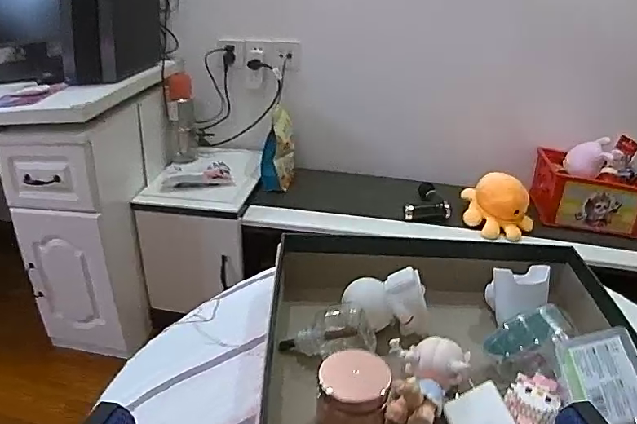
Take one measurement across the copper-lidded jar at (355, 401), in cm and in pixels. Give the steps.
Real span ~ 4.1 cm
Endpoints: (317, 399), (386, 403)
Span in pixels = sqrt((386 - 317)**2 + (403 - 399)**2) = 69 px
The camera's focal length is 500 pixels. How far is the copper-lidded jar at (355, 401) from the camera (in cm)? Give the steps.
Depth = focal length * real span / span in pixels = 500 * 4.1 / 69 = 29.7 cm
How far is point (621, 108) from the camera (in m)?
1.33
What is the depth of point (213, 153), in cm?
146.0
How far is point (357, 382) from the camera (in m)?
0.30
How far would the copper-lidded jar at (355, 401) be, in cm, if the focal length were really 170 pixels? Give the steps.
Depth = focal length * real span / span in pixels = 170 * 4.1 / 69 = 10.1 cm
